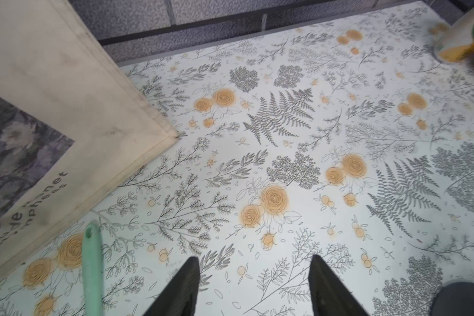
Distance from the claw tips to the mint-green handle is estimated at 24 centimeters.
